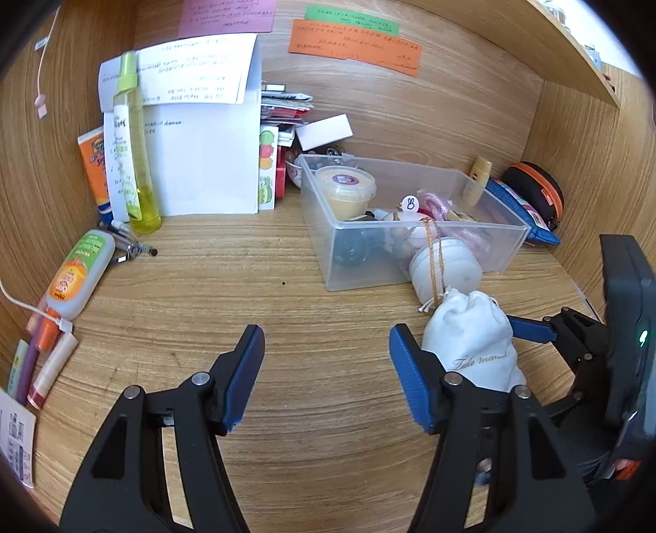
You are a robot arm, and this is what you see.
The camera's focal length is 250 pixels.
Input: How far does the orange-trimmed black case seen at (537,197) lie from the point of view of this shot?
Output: 33.2 cm.
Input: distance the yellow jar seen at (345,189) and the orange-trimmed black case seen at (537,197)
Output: 38.5 cm.
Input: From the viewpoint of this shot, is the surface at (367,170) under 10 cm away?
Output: No.
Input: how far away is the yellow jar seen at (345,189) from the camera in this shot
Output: 23.8 cm.
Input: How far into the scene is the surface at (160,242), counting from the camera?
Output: 23.8 cm.
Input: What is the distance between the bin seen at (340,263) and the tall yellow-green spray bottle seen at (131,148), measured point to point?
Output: 24.3 cm.
